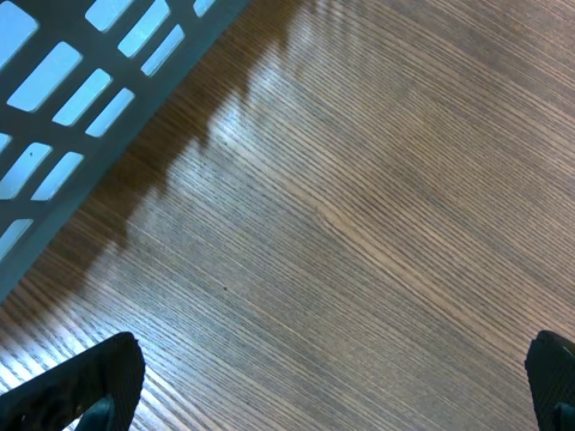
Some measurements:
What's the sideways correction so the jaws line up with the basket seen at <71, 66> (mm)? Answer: 93mm left
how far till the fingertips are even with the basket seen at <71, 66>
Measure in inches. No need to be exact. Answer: 3in
